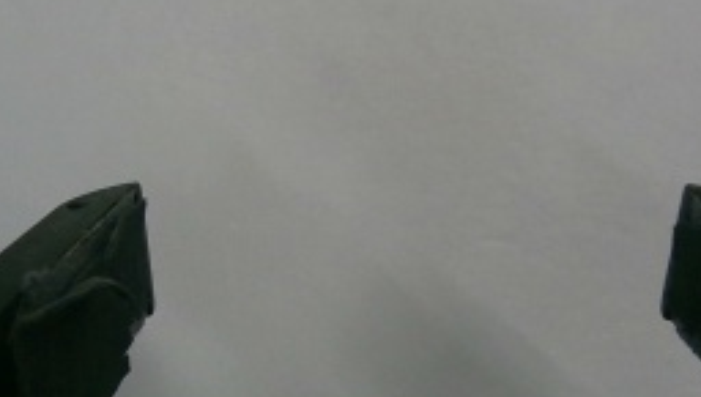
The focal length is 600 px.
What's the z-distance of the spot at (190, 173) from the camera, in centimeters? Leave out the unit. 15.9
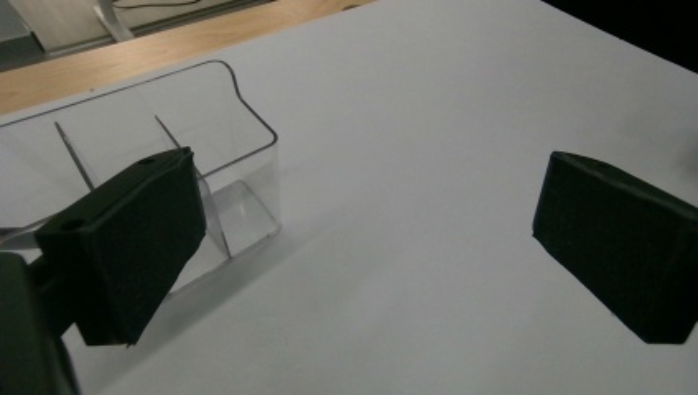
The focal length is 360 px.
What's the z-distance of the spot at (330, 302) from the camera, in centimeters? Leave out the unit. 22.5
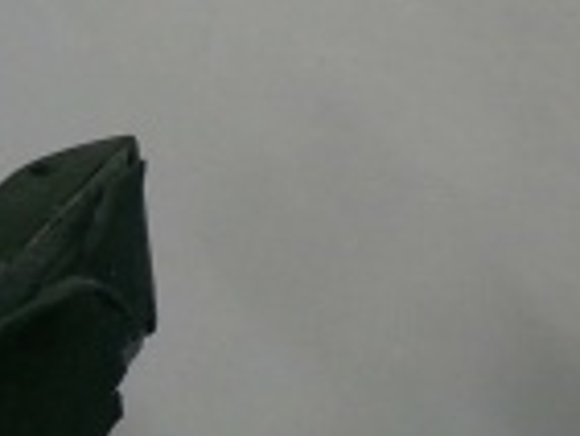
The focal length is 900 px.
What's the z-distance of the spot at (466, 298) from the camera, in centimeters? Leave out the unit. 16.3
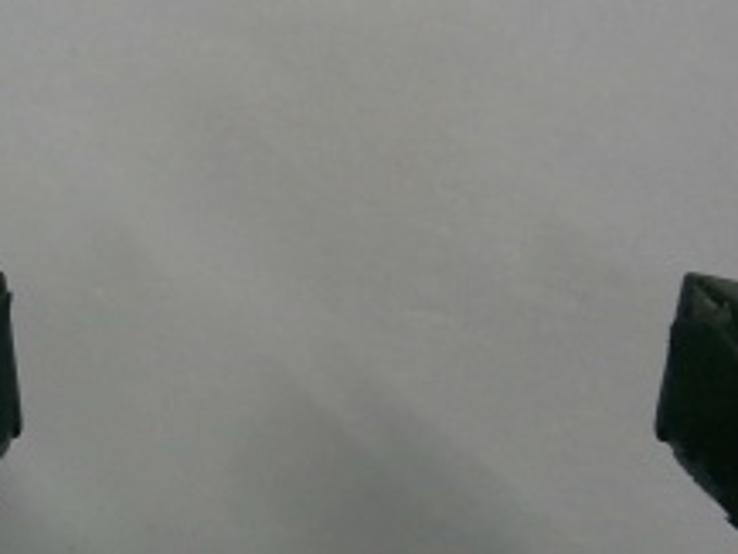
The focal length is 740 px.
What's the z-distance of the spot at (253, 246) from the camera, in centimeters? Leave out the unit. 15.5
